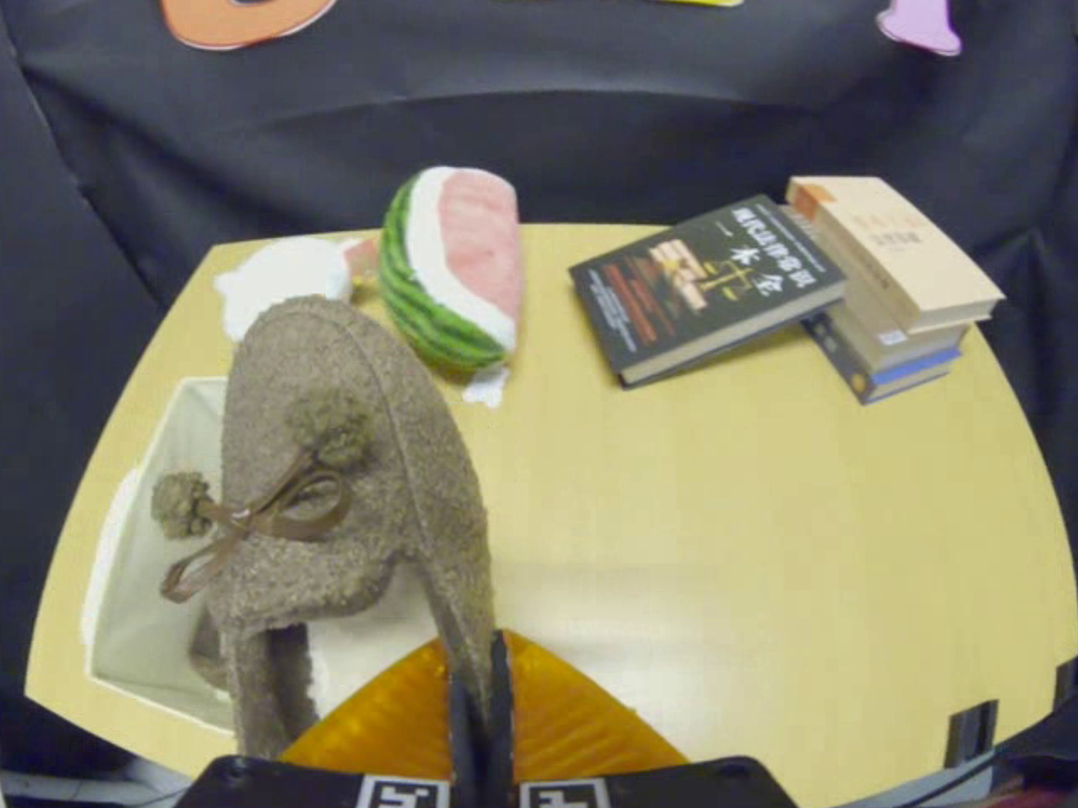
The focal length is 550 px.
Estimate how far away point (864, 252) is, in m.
0.477
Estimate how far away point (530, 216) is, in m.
0.832
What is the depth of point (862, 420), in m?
0.483
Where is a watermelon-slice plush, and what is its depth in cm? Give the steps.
Position in the image: (454, 258)
Endpoints: (380, 269), (522, 269)
Size in pixels = 522 - 380 = 142 px
Actual size: about 14.2 cm
Distance from the camera = focal length * actual size / size in pixels = 550 * 14.2 / 142 = 55.0 cm
